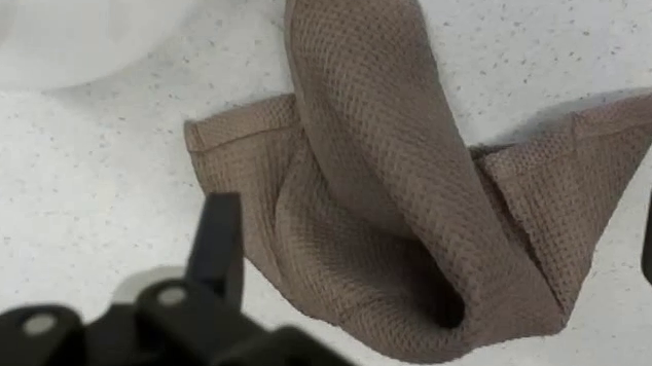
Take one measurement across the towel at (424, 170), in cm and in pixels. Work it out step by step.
Real size ≈ 18.6 cm
Edges: (281, 96), (591, 256)
Apparent size = √((591 − 281)² + (256 − 96)²) = 349 px
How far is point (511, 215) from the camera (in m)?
0.409
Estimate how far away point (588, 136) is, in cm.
40.8
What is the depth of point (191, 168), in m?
0.451
